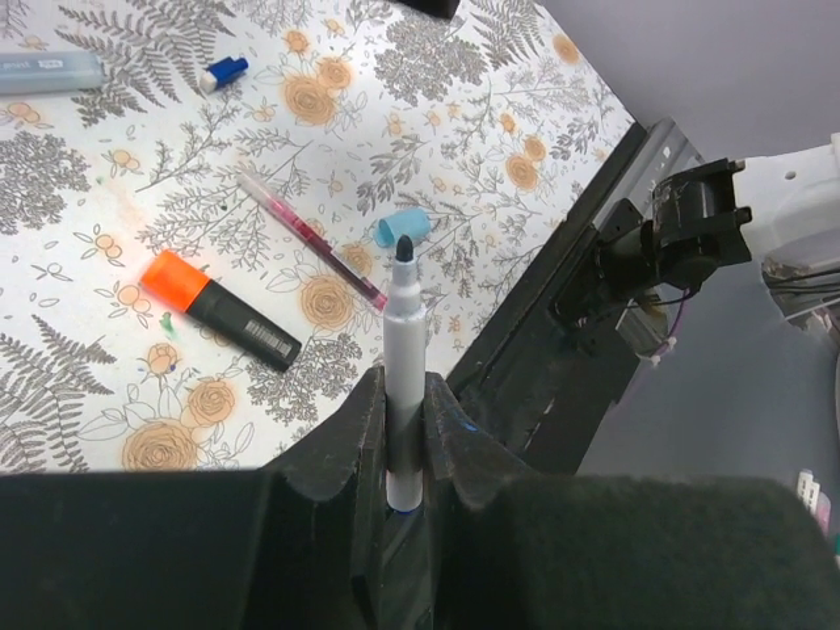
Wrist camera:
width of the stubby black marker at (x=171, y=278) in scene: 2.4 cm
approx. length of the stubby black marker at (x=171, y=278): 10.4 cm
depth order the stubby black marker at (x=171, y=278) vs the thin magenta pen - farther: The thin magenta pen
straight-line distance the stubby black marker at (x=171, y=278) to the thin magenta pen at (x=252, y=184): 9.2 cm
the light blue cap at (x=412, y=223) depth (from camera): 40.8 cm
